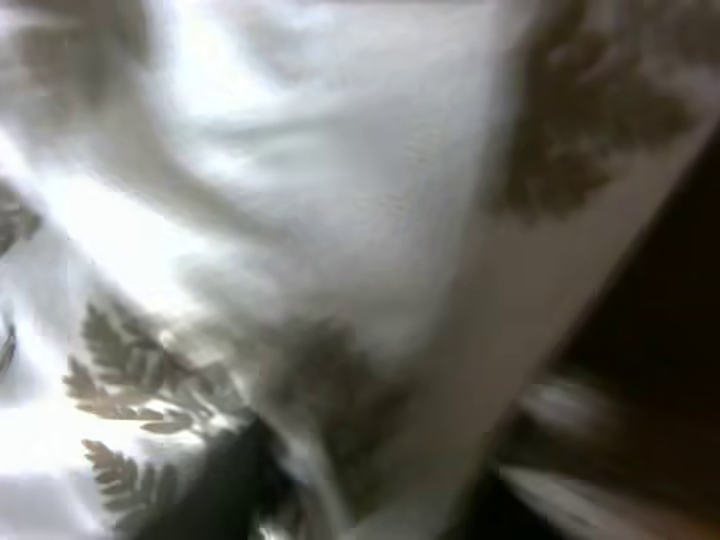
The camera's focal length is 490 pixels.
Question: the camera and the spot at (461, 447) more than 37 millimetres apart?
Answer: yes

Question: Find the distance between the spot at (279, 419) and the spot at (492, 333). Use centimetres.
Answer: 4.1

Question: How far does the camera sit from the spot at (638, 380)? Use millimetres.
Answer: 77

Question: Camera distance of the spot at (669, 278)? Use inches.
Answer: 2.8

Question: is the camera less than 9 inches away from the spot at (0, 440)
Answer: yes

